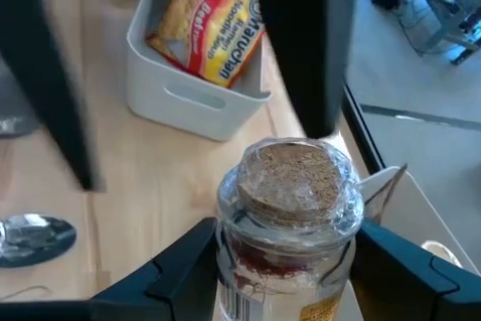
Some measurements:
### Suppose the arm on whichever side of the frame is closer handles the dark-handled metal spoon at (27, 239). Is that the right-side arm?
no

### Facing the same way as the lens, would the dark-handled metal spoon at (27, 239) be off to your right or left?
left

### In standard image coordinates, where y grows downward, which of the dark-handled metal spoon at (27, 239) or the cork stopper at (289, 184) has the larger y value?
the dark-handled metal spoon

